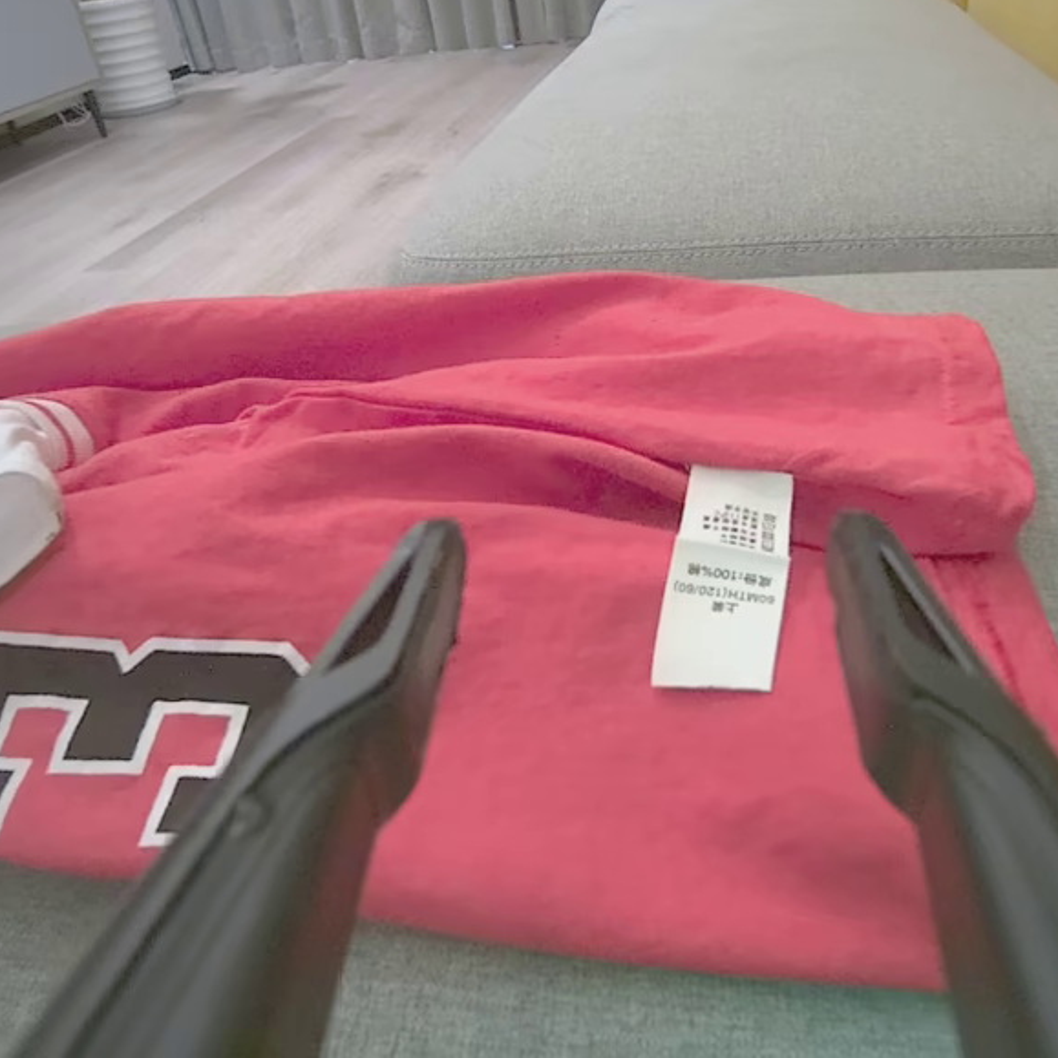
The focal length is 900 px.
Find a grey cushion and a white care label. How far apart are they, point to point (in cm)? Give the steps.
Grey cushion: at (782, 132), depth ≈ 64.2 cm
White care label: at (726, 576), depth ≈ 19.2 cm
Offset across the image ≈ 27.9 cm
Depth offset = 64.2 - 19.2 = 45.0 cm
Distance = sqrt(offset across the image^2 + depth offset^2) = sqrt(27.9^2 + 45.0^2) = 52.9 cm
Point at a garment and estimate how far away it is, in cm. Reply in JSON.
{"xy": [644, 823], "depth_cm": 16.3}
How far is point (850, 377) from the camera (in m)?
0.244
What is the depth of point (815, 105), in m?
0.686
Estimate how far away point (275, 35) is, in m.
3.526
